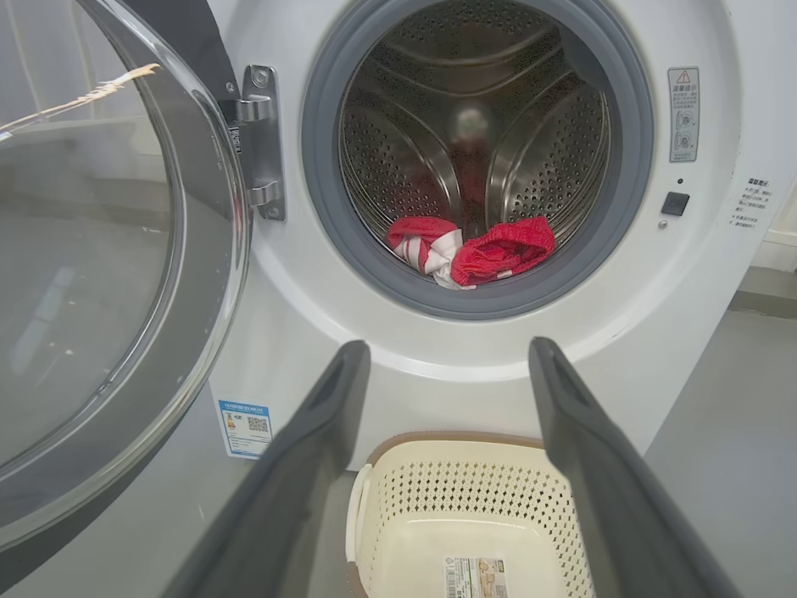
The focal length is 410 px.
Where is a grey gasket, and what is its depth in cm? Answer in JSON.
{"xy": [625, 140], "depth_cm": 37.9}
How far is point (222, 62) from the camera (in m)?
0.308
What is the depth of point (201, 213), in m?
0.275
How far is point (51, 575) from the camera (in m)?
0.456
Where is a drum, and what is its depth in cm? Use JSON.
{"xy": [473, 114], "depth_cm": 68.3}
